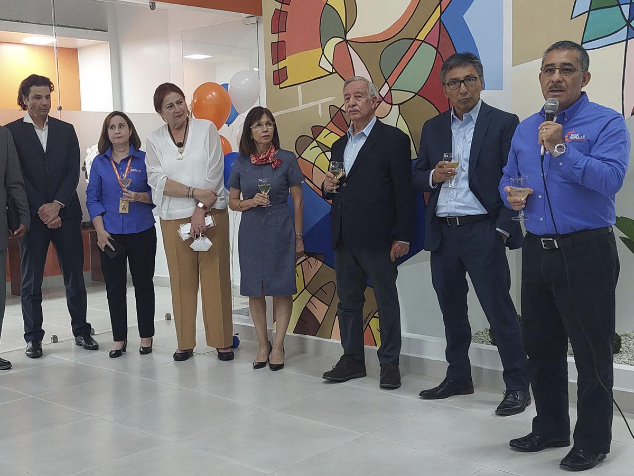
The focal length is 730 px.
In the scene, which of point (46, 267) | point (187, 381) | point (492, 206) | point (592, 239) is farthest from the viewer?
point (46, 267)

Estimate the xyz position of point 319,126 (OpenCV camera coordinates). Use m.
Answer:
(0.02, -0.77, 5.04)

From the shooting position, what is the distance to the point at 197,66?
5961 mm

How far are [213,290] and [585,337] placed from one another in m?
2.78

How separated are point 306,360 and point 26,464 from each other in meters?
2.15

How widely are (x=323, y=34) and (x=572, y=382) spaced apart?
272 cm

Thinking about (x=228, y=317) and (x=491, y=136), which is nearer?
(x=491, y=136)

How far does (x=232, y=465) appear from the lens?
3.21 metres

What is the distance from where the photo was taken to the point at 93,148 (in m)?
5.80

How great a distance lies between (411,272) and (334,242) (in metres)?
0.60

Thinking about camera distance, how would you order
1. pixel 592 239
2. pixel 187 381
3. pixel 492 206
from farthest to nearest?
1. pixel 187 381
2. pixel 492 206
3. pixel 592 239

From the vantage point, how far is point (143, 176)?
5.22 m

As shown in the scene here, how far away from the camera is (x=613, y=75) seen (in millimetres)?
3791

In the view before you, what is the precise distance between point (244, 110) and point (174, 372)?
2.01m

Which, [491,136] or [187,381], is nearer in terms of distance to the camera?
[491,136]

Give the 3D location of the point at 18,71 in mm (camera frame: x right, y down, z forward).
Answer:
(-2206, -1233, 5414)

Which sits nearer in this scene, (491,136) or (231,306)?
(491,136)

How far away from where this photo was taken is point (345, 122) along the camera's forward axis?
487 cm

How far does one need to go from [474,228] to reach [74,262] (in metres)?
3.14

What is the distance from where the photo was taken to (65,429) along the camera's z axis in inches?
148

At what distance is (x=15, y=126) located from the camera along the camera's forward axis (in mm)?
5332

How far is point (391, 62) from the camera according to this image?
462cm

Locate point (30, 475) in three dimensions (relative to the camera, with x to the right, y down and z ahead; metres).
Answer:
(-1.25, 1.03, 3.18)
